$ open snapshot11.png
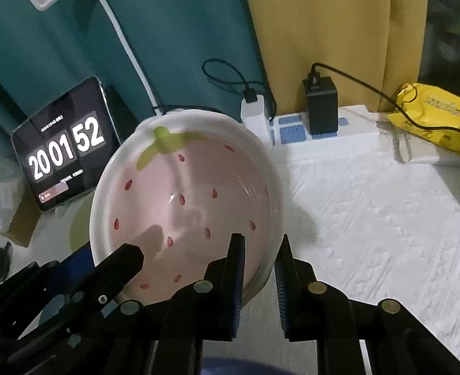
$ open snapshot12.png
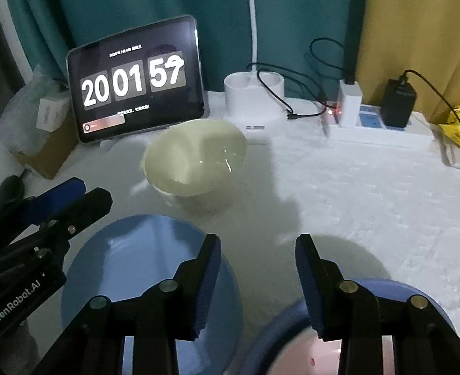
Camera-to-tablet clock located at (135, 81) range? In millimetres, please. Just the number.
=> 346
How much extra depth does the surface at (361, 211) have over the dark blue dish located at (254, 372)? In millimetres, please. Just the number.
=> 127
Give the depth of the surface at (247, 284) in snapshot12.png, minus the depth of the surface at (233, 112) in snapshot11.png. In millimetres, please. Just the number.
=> -134
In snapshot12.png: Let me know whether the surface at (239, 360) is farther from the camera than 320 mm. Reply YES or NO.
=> NO.
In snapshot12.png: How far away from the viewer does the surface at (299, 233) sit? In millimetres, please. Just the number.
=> 256
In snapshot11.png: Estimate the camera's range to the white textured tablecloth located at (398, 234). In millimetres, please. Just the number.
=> 204
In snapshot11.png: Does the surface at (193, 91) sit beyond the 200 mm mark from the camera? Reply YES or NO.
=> YES.
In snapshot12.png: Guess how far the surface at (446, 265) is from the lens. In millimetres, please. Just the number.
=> 187
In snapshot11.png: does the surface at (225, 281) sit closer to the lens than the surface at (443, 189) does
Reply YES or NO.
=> YES.
